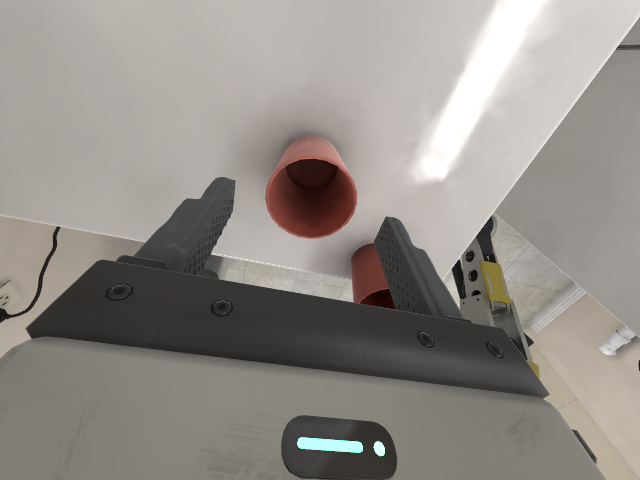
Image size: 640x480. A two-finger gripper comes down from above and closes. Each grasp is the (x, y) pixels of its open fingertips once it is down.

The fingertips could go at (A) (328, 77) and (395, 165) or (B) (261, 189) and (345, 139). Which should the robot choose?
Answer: B

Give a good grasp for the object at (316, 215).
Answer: [[263, 166], [359, 168]]

